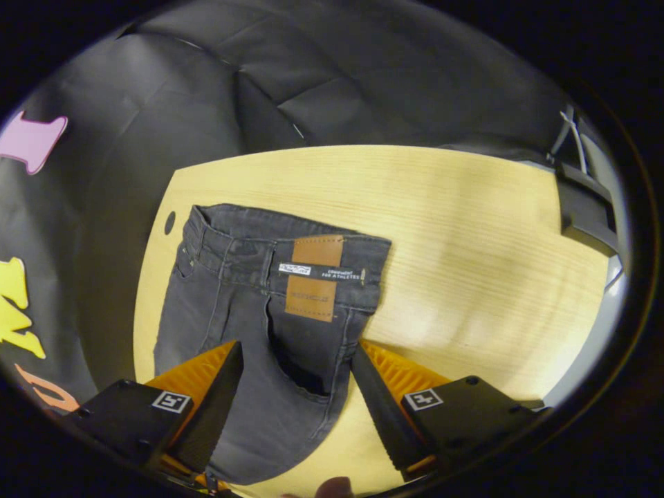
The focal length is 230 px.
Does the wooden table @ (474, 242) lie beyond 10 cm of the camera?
yes
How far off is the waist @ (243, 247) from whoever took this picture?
Seen from the camera, the waist @ (243, 247) lies at a depth of 21.7 cm.
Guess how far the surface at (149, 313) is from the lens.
From the viewpoint of this photo, the surface at (149, 313) is 35.1 cm away.
